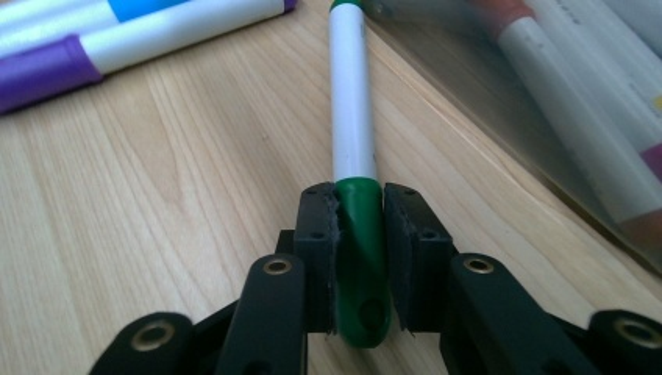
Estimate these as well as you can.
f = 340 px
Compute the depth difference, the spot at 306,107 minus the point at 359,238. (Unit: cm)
4.9 cm
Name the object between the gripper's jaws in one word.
Marker
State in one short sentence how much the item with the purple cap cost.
I can't tell its price from the photo.
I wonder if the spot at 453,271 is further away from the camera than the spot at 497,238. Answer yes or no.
No
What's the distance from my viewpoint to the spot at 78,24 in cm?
13.1 cm
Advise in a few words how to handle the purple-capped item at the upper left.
Grip it gently around its barrel.
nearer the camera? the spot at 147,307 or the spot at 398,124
The spot at 147,307
